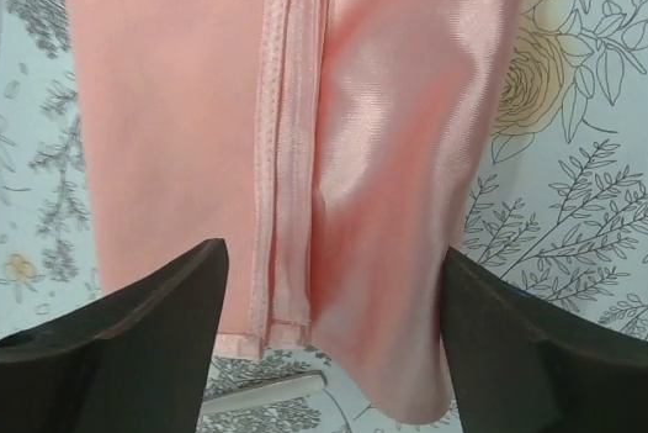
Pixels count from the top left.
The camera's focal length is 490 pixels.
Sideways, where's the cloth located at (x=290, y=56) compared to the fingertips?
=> Left by 1.2 cm
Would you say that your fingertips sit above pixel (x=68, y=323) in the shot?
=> Yes
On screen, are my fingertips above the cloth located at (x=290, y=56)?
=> No
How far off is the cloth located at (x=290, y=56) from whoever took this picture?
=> 15.6 cm
